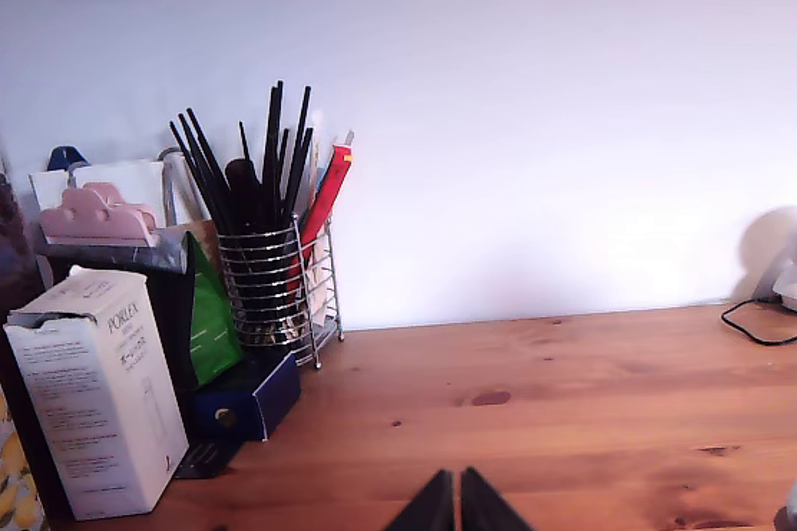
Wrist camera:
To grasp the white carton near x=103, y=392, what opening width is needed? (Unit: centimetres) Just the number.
9.7
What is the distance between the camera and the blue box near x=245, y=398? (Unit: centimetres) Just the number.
56.0
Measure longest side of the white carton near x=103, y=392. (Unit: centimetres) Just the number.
17.8
